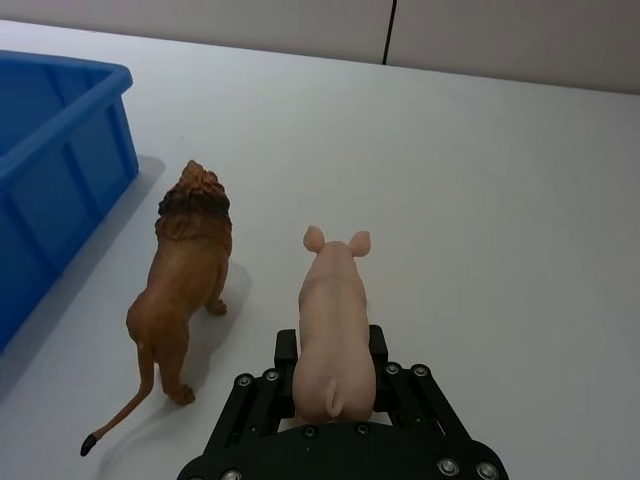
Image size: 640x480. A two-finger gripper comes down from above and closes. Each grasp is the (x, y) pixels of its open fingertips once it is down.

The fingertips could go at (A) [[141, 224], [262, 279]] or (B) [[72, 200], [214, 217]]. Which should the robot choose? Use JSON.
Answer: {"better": "A", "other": "finger_hits_object"}

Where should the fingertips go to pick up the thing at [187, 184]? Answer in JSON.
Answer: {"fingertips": [[114, 258], [253, 305]]}

